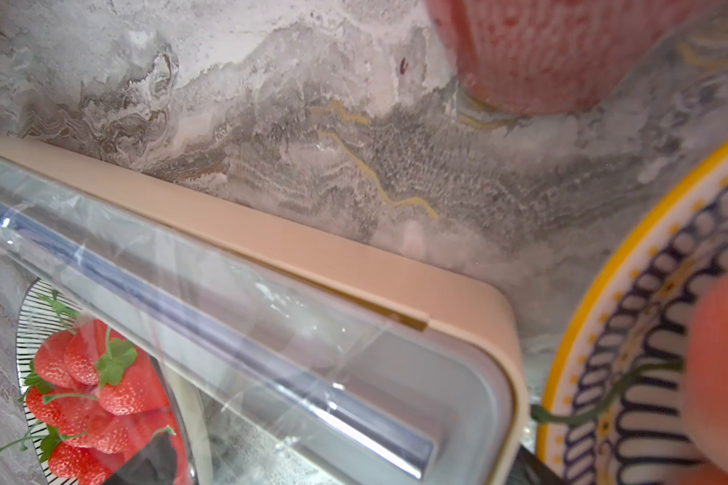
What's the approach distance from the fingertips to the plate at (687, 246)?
0.7 centimetres
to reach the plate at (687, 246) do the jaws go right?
yes
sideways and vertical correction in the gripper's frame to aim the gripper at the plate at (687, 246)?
right by 8.3 centimetres; up by 5.9 centimetres
